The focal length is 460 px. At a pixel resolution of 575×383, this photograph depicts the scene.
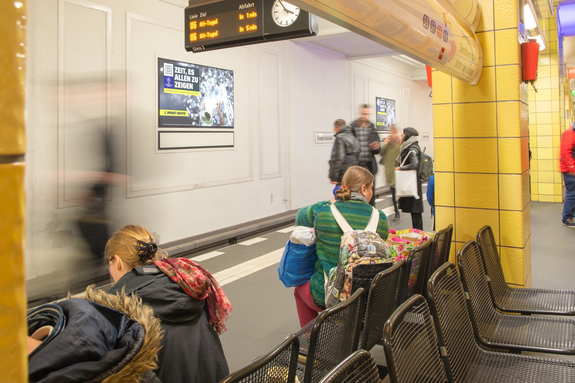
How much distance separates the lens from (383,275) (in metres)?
1.99

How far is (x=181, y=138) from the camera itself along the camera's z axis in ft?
19.3

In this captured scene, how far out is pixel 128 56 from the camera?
522 centimetres

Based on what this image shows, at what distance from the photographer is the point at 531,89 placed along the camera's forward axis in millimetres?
9605

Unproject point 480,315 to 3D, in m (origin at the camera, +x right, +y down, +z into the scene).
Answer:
(0.97, 0.62, 2.35)

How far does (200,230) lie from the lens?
20.5 feet

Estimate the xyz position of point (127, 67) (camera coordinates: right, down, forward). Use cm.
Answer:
(-182, -141, 523)

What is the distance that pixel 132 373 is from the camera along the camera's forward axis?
109 centimetres

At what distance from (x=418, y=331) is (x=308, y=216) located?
1172 mm

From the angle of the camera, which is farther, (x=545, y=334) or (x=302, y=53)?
(x=302, y=53)

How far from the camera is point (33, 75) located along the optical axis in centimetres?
425

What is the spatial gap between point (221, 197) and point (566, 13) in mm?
7995

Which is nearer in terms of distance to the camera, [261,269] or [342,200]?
[342,200]

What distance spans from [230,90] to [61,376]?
6077 mm

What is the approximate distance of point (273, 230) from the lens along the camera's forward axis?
7.07m

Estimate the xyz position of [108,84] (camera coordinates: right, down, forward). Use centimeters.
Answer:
(-197, -118, 508)

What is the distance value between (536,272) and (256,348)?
3.01 meters

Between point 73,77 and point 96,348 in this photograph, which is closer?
point 96,348

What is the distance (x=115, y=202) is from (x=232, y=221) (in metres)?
3.46

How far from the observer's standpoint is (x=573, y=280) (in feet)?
14.0

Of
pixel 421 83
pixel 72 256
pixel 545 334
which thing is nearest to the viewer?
pixel 545 334

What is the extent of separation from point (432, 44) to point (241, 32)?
2.42 meters

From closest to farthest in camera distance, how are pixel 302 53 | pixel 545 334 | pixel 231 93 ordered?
pixel 545 334 < pixel 231 93 < pixel 302 53
